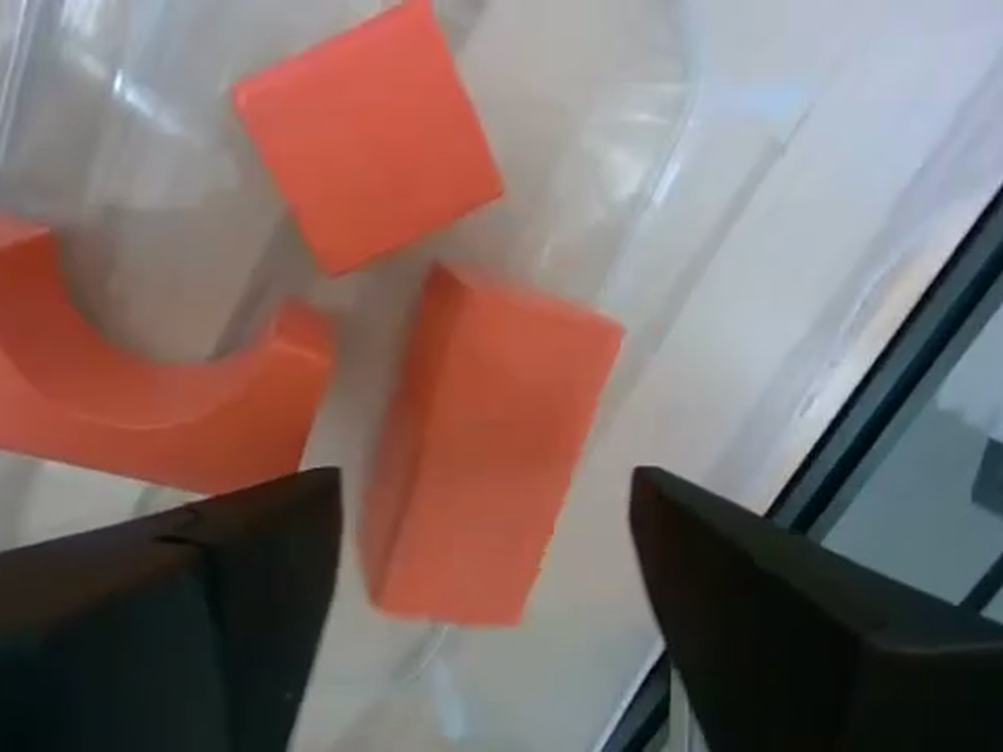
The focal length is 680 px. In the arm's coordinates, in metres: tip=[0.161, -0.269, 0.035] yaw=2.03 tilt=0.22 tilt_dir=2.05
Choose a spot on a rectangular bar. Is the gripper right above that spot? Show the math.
Rectangular bar: at (487, 443)
Spot straight below the gripper: (471, 469)
Offset right in the image ≈ 0.003 m
Offset up in the image ≈ 0.005 m
Image right, in the arm's axes = (cos(yaw), sin(yaw)) = (cos(2.03), sin(2.03)) = (-0.443, 0.896)
Image up, in the arm's axes = (-sin(yaw), cos(yaw)) = (-0.896, -0.443)
Move = offset right × image right + offset up × image up = 0.003 × (-0.443, 0.896) + 0.005 × (-0.896, -0.443) = (-0.006, 0.000) m
Goal = tip + move = (0.161, -0.269) + (-0.006, 0.000) = (0.155, -0.269) m
Distance to move = √((-0.006)² + 0.000²) = 0.006 m
Lined up (within 0.02 m)? 0.006 < 0.02, so yes
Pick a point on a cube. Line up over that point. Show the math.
Cube: at (368, 136)
Spot straight below the gripper: (471, 469)
Offset right in the image ≈ -0.017 m
Offset up in the image ≈ 0.055 m
Image right, in the arm's axes = (cos(yaw), sin(yaw)) = (cos(2.03), sin(2.03)) = (-0.443, 0.896)
Image up, in the arm's axes = (-sin(yaw), cos(yaw)) = (-0.896, -0.443)
Move = offset right × image right + offset up × image up = -0.017 × (-0.443, 0.896) + 0.055 × (-0.896, -0.443) = (-0.042, -0.040) m
Goal = tip + move = (0.161, -0.269) + (-0.042, -0.040) = (0.119, -0.309) m
Distance to move = √((-0.042)² + (-0.040)²) = 0.058 m
Lined up before moving (within 0.02 m)? 0.058 ≥ 0.02, so no
